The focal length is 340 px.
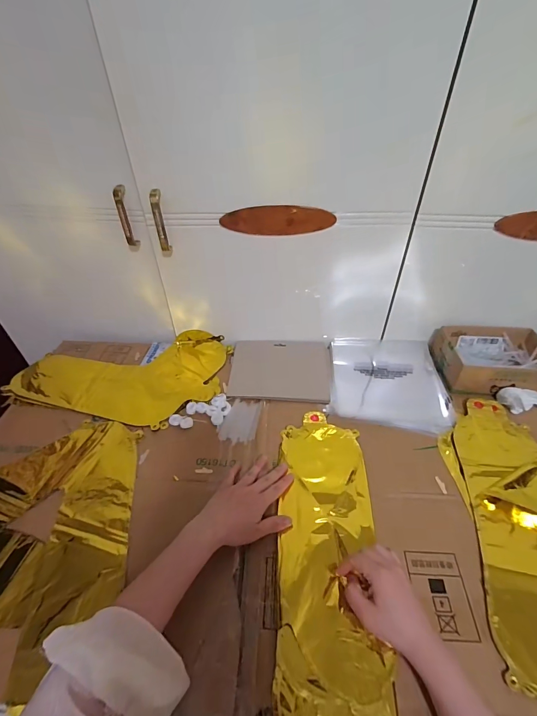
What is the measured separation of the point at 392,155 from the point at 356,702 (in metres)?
0.78

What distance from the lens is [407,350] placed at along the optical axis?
72.8 cm

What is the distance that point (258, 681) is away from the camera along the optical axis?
36.5 cm

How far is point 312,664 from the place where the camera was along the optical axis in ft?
1.20

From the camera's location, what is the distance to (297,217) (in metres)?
0.58

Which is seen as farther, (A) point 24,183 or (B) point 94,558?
(A) point 24,183

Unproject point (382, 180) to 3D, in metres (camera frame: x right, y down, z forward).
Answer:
(0.214, -0.333, 0.636)

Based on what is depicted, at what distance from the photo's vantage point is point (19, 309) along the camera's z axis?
2.719 feet

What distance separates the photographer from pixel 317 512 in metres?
0.48

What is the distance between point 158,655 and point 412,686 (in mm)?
269

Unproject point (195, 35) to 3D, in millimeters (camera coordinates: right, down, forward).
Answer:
(-124, -545, 570)

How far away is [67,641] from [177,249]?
1.860ft

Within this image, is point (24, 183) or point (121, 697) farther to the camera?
point (24, 183)

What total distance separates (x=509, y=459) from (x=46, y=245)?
964mm

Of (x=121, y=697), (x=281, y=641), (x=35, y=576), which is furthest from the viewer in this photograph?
(x=35, y=576)

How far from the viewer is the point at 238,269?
67.4 centimetres

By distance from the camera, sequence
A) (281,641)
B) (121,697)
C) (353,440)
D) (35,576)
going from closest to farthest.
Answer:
1. (121,697)
2. (281,641)
3. (35,576)
4. (353,440)

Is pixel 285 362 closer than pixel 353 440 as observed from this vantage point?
No

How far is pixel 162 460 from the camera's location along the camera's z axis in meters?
0.55

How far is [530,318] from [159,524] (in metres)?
1.44

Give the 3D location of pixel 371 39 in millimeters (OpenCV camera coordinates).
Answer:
(169, -522, 554)

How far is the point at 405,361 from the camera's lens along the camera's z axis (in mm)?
720

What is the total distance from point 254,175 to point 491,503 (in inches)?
28.15
